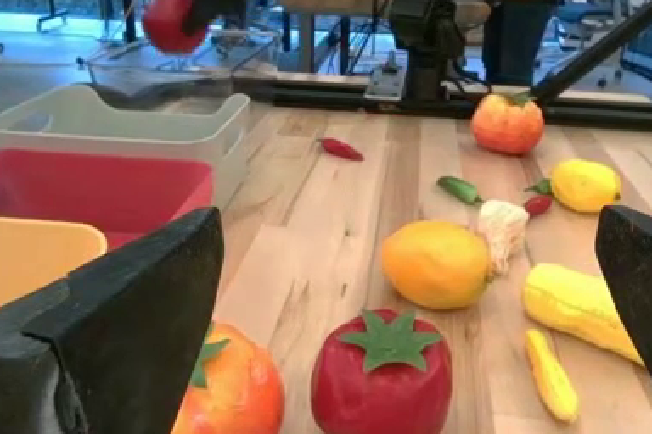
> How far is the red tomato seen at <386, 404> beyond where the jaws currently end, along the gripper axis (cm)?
Roughly 8.2 centimeters ahead of the tips.
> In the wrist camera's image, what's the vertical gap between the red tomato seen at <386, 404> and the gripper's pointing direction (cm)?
The red tomato seen at <386, 404> is 12.8 centimeters down.
